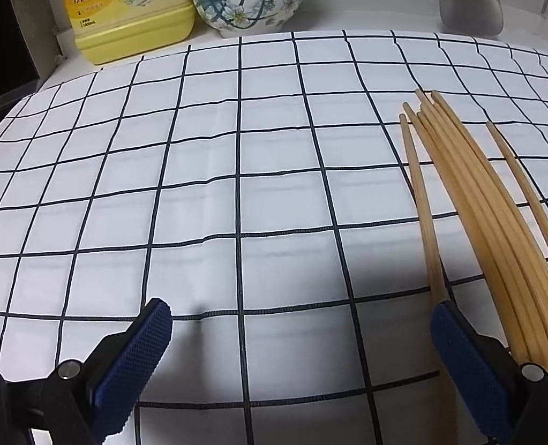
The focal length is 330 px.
Question: Depth of the spot at pixel (235, 206) from the viewer?
Answer: 16.7 centimetres

Question: Camera-to-spot at pixel (188, 60) range?
Answer: 24.8 centimetres

Question: Would you say the spot at pixel (538, 25) or the spot at pixel (122, 143) is farther from the camera?
Answer: the spot at pixel (538, 25)

Question: How far into the scene is the spot at pixel (527, 304), counting from the camera?
Answer: 11.8 centimetres

Question: At what distance from the camera does the spot at pixel (425, 299) appear?
Answer: 13.0 centimetres

Question: The spot at pixel (197, 264) — depth?
Answer: 14.9 centimetres

Question: Not the pixel distance, the real one: how far is the spot at pixel (188, 60) from the spot at pixel (425, 299)?
Answer: 25.0 centimetres

Question: The spot at pixel (197, 264) to the spot at pixel (235, 206), how far?
Answer: 3.6 centimetres

